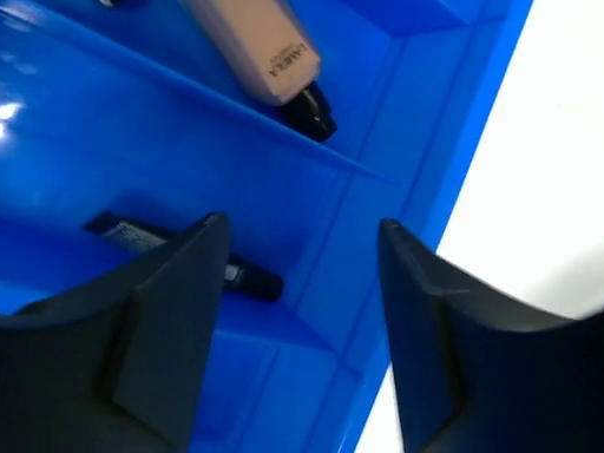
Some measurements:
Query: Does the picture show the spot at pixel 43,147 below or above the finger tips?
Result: Above.
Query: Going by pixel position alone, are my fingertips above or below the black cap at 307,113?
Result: Below.
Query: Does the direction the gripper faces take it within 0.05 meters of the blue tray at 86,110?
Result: No.
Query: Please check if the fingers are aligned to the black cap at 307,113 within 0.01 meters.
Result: No.
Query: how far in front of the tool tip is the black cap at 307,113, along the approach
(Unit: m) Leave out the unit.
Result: 0.075
